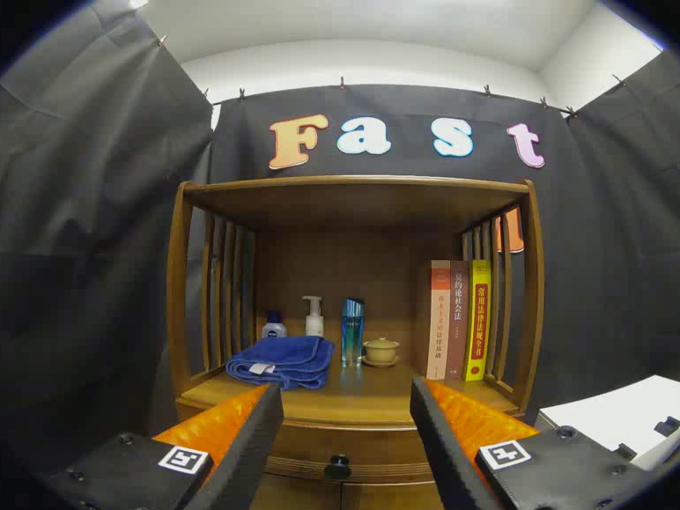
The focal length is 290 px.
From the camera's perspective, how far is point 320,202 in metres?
0.522

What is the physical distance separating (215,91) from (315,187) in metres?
1.849

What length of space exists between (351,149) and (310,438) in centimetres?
135.3

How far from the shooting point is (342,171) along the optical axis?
4.294 feet

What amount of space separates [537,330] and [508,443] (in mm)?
386

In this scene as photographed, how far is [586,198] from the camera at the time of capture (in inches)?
46.67

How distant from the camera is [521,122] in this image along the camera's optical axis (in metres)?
1.355

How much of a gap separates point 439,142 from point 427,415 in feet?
4.988

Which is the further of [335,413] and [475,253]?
[475,253]

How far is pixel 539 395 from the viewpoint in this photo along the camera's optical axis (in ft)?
3.253

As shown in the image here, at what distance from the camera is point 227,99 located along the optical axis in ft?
4.882

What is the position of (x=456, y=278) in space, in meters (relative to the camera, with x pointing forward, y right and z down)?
(0.570, 0.245, 0.055)

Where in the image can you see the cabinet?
(352, 507)

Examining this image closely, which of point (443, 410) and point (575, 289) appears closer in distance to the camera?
point (443, 410)

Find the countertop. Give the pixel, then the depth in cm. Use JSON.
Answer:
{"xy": [374, 388], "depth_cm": 50.2}

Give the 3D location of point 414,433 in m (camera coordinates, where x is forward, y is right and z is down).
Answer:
(0.335, 0.108, 0.299)

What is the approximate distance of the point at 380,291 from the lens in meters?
0.758

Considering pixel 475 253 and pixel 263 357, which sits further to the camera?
pixel 475 253

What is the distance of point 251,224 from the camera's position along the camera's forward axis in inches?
27.14
